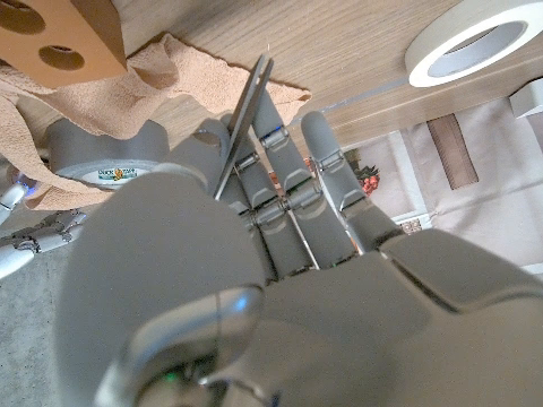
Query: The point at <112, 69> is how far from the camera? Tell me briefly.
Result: 15.4 centimetres from the camera.
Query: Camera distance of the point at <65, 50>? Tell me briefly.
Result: About 14.6 centimetres.
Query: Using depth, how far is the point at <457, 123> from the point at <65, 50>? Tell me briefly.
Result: approx 65.5 centimetres
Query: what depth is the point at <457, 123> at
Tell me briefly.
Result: Its depth is about 54.7 centimetres.
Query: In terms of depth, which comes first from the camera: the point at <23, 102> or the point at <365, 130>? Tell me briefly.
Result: The point at <23, 102> is nearer.
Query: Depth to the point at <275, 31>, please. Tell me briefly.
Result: I'd estimate 21.2 centimetres.
